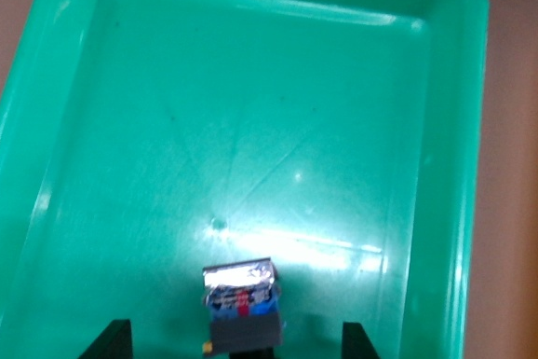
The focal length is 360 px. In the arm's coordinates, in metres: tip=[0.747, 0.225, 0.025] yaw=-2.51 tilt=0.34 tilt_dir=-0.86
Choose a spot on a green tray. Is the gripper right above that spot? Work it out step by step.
Green tray: pixel (449, 161)
Where the gripper would land: (240, 331)
Offset right in the picture ≈ 0.108 m
Offset up in the picture ≈ 0.082 m
Picture right, in the arm's axes = (cos(yaw), sin(yaw)) = (cos(-2.51), sin(-2.51)) = (-0.807, -0.590)
Picture up, in the arm's axes = (-sin(yaw), cos(yaw)) = (0.590, -0.807)
Move = offset right · picture right + offset up · picture up = 0.108 · (-0.807, -0.590) + 0.082 · (0.590, -0.807) = (-0.039, -0.130) m
Goal = tip + move = (0.747, 0.225) + (-0.039, -0.130) = (0.708, 0.095) m
Length of the move = √((-0.039)² + (-0.130)²) = 0.136 m
Lined up (within 0.02 m)? 0.136 ≥ 0.02, so no
